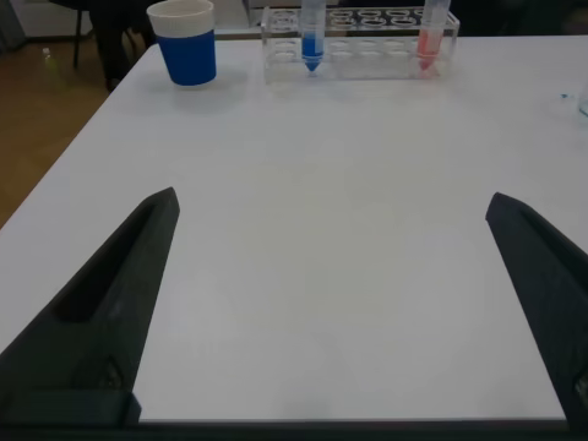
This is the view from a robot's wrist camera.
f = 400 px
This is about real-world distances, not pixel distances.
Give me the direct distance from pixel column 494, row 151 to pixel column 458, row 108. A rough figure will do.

90 mm

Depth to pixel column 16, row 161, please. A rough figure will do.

1683 mm

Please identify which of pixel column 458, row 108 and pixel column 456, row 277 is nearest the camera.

pixel column 456, row 277

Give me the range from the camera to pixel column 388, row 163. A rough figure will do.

379 mm

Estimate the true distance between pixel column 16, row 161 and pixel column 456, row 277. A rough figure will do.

1935 mm

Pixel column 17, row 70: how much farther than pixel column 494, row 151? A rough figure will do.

2031 mm

